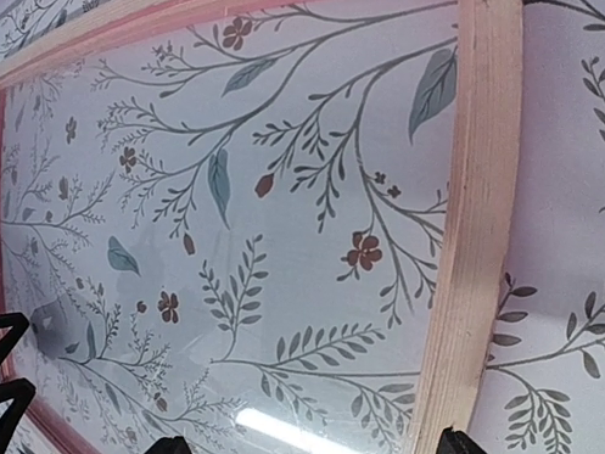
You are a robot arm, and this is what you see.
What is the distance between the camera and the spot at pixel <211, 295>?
18.0 cm
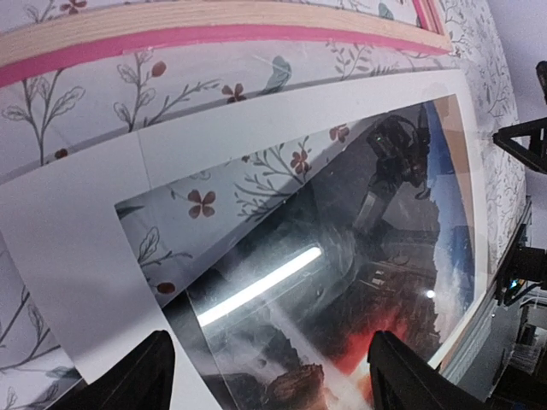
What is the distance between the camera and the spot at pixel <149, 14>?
9.7 cm
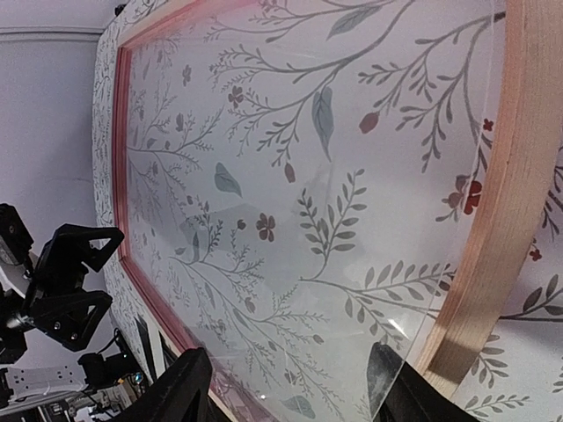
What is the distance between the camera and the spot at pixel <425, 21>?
8.8 cm
